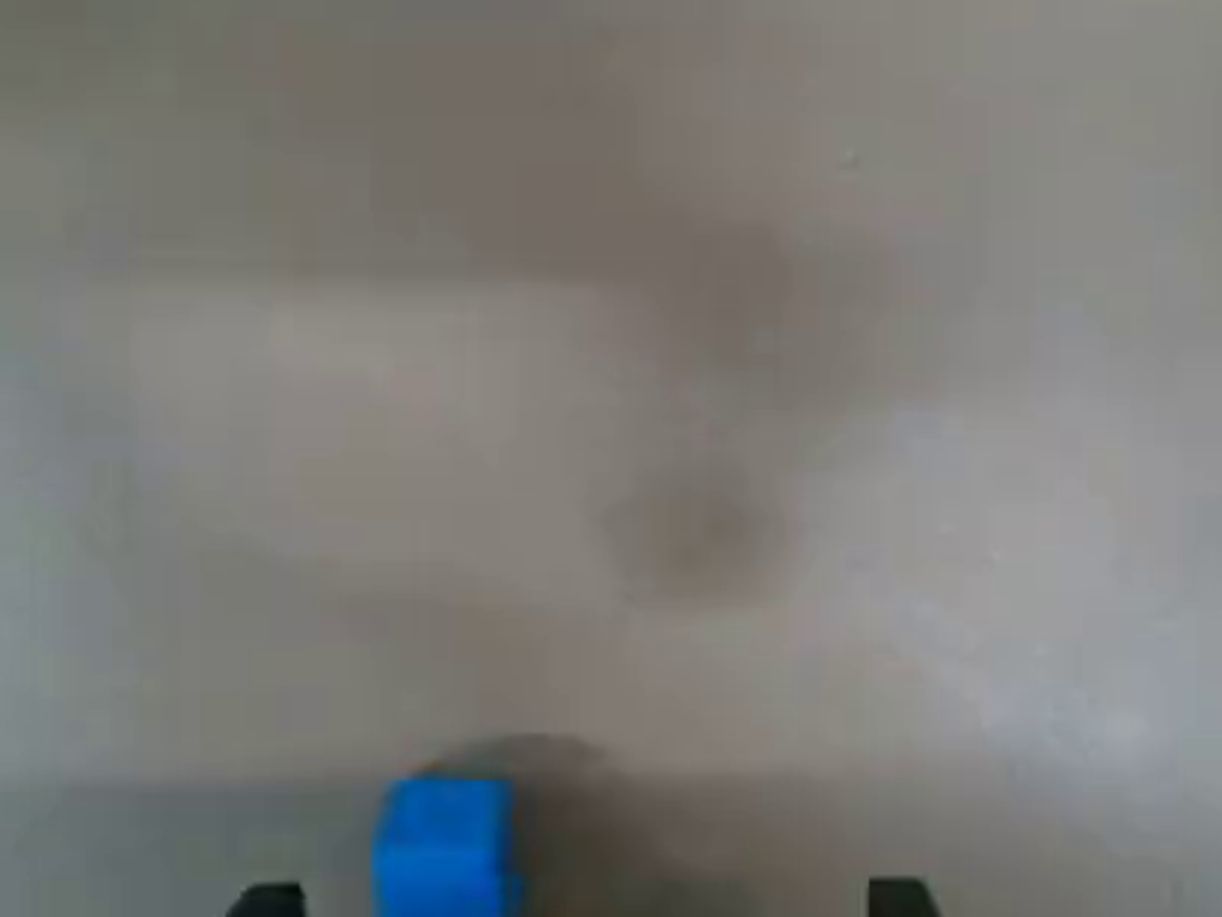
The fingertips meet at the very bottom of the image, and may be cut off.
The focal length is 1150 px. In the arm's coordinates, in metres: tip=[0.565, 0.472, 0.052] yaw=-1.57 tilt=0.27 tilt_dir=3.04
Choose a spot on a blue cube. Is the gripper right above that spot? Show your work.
Blue cube: pixel (440, 850)
Where the gripper would land: (616, 731)
Offset right in the picture ≈ -0.024 m
Offset up in the picture ≈ -0.002 m
Picture right, in the arm's axes = (cos(yaw), sin(yaw)) = (cos(-1.57), sin(-1.57)) = (0.001, -1.000)
Picture up, in the arm's axes = (-sin(yaw), cos(yaw)) = (1.000, 0.001)
Move = offset right × picture right + offset up × picture up = -0.024 × (0.001, -1.000) + (-0.002) × (1.000, 0.001) = (-0.002, 0.024) m
Goal = tip + move = (0.565, 0.472) + (-0.002, 0.024) = (0.563, 0.496) m
Distance to move = √((-0.002)² + 0.024²) = 0.024 m
Lined up (within 0.02 m)? 0.024 ≥ 0.02, so no
